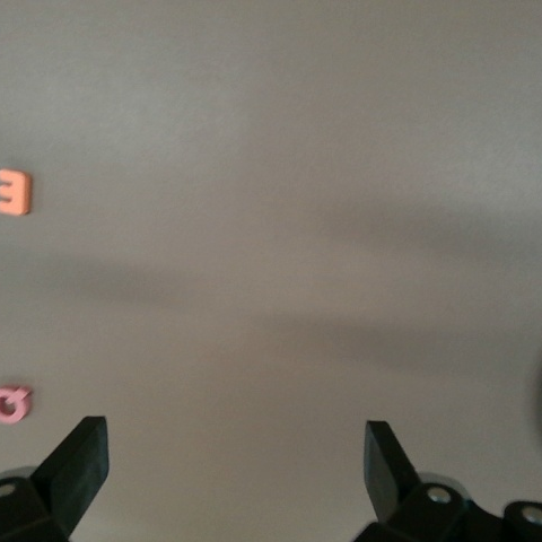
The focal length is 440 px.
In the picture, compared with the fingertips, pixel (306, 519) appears lower.
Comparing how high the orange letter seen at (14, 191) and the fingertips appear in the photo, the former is higher.
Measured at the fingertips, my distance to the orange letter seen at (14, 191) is 0.268 m.
